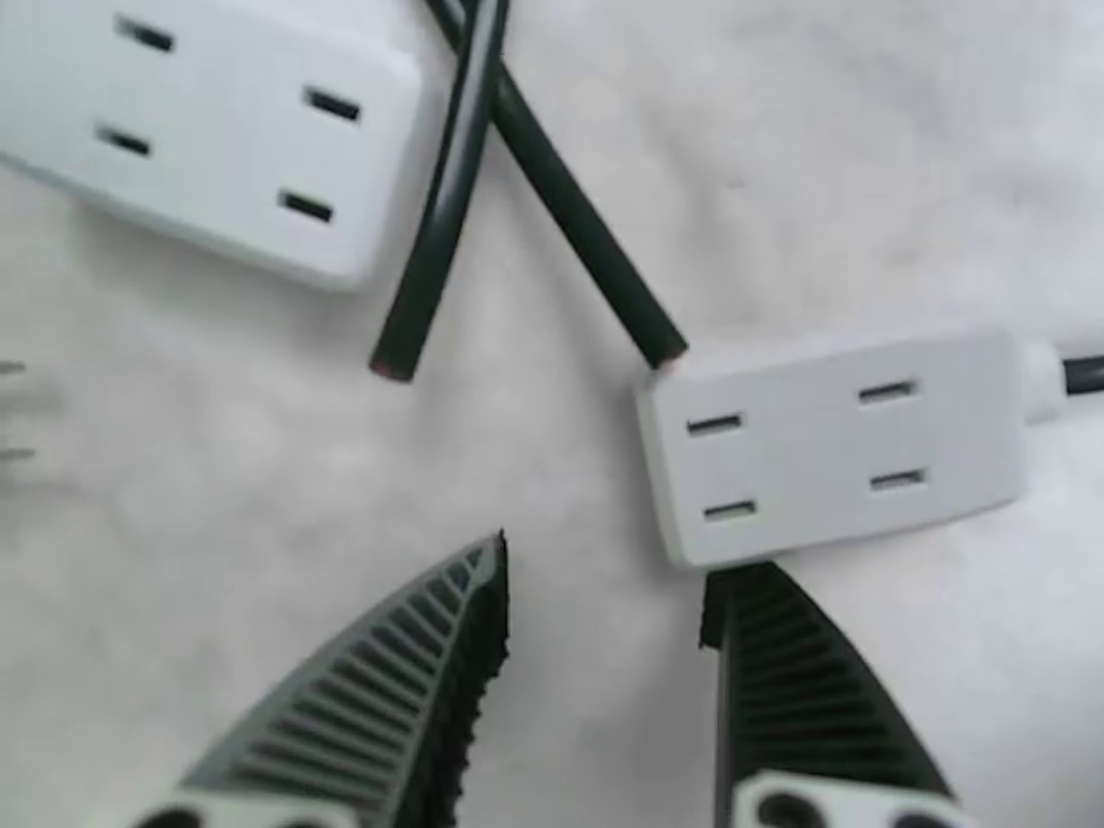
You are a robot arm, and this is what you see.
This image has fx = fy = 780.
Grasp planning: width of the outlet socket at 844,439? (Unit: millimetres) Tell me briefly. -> The estimated width of the outlet socket at 844,439 is 29 millimetres.
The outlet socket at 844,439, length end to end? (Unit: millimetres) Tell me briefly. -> Measured end to end, the outlet socket at 844,439 is approximately 58 millimetres.
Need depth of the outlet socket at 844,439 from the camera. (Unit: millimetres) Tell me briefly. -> In camera coordinates, the outlet socket at 844,439 has a depth of 103 millimetres.
